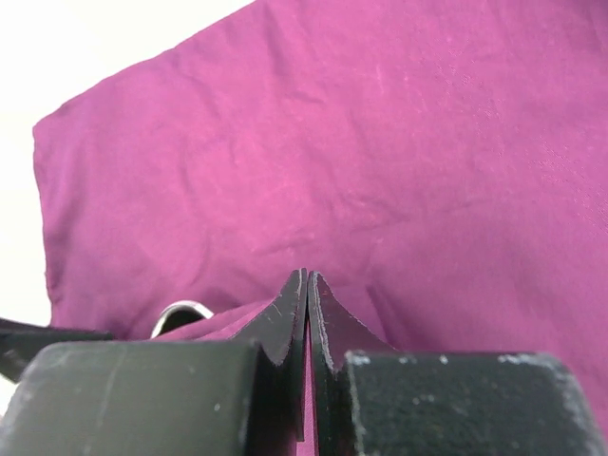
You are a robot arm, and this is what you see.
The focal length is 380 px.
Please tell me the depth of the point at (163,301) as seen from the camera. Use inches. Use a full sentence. The point at (163,301) appears at a camera distance of 12.2 inches.
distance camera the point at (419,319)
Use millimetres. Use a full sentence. The range from the camera to the point at (419,319) is 224 millimetres.
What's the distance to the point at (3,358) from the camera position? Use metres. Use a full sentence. The range from the camera to the point at (3,358) is 0.266 metres.
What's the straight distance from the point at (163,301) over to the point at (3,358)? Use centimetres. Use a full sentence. Between the point at (163,301) and the point at (3,358), the distance is 11.3 centimetres.
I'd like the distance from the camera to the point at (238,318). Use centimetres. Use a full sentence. The point at (238,318) appears at a camera distance of 23.1 centimetres.
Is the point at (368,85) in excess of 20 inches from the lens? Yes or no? No.
